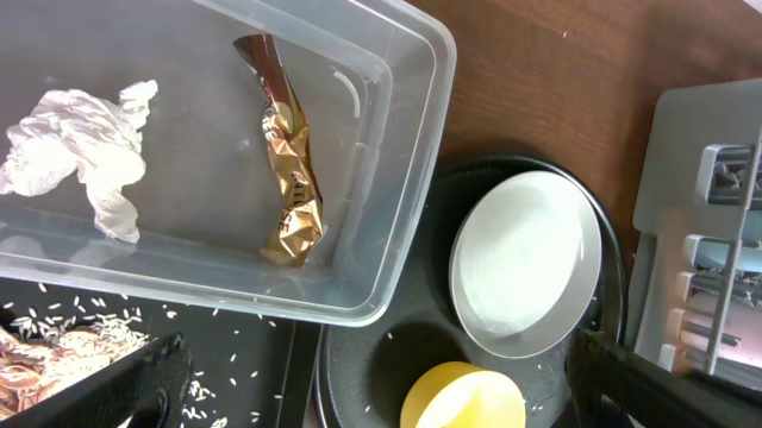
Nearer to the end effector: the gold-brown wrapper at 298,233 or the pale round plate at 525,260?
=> gold-brown wrapper
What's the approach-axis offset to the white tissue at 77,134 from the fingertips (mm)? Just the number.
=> 137
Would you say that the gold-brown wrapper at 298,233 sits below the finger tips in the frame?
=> no
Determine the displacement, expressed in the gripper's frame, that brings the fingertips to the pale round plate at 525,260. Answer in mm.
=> right by 149, down by 146, forward by 266
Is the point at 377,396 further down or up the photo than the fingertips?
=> down
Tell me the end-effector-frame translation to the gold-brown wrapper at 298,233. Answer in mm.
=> left by 59, down by 62, forward by 172
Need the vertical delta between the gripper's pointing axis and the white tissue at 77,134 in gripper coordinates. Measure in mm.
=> up by 19
